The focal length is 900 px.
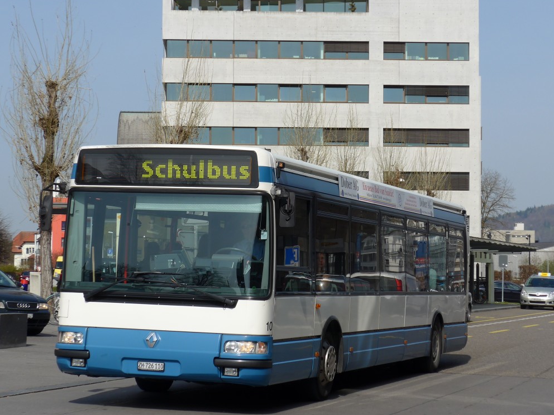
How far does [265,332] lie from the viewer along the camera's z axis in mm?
9219

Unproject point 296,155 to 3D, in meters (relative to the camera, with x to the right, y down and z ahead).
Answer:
(0.87, -2.33, 40.56)

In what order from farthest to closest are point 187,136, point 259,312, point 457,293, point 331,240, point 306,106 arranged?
point 306,106 > point 187,136 > point 457,293 > point 331,240 > point 259,312

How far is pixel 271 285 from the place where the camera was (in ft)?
30.6

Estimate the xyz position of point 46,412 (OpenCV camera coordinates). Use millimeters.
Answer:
(-2433, 2168, 9494)

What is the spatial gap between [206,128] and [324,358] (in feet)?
154

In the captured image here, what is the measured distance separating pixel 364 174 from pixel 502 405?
1858 inches

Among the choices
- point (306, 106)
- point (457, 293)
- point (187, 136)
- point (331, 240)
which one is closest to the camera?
point (331, 240)

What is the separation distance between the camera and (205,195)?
31.5ft

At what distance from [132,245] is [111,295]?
578 millimetres

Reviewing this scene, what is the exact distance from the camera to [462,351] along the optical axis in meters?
20.2

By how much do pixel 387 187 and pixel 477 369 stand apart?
13.9 feet

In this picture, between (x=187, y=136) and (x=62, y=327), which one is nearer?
(x=62, y=327)

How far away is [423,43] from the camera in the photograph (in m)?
59.3

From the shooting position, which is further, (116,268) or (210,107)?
(210,107)

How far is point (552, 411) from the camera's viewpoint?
34.6ft

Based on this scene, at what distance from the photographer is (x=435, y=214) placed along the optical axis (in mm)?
15855

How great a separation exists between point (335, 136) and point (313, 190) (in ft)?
153

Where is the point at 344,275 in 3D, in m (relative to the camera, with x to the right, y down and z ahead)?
(0.87, 0.88, 11.64)

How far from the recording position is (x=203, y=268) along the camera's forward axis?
9331 mm

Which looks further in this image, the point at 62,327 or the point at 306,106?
the point at 306,106

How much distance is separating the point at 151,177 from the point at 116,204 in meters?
0.48

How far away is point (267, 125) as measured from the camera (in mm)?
58100
